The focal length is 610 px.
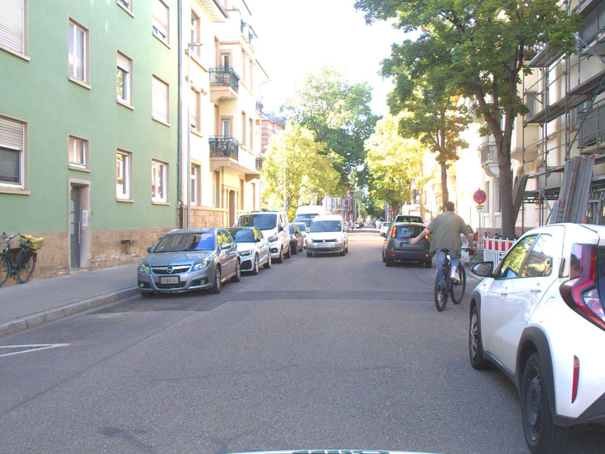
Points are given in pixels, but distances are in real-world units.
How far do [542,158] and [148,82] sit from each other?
51.7 feet

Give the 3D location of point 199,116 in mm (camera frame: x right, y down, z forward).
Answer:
(-4884, -4969, 28902)

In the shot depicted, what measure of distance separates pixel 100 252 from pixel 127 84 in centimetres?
588

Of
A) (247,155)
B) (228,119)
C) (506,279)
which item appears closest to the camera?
(506,279)

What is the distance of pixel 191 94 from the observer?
27.1m

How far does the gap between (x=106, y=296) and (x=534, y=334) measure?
33.6 feet

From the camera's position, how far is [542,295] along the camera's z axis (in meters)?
4.34

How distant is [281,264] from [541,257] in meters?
18.0

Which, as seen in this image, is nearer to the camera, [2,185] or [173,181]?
[2,185]

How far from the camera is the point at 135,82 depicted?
2081 centimetres

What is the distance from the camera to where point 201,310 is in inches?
433

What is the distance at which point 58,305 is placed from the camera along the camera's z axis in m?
11.2

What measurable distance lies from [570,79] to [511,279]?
54.9ft

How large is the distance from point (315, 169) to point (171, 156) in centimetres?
4174

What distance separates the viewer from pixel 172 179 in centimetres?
2488

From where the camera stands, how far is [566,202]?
598 inches

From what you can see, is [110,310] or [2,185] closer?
[110,310]

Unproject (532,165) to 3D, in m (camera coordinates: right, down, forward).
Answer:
(10.03, -2.56, 26.48)

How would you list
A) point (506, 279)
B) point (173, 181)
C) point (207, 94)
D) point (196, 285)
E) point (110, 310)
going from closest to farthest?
1. point (506, 279)
2. point (110, 310)
3. point (196, 285)
4. point (173, 181)
5. point (207, 94)

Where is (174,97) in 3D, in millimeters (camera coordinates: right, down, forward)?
(-5260, -5080, 25057)

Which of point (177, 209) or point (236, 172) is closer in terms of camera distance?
point (177, 209)

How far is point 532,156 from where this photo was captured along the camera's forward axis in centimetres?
2587

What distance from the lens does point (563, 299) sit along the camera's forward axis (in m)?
3.98
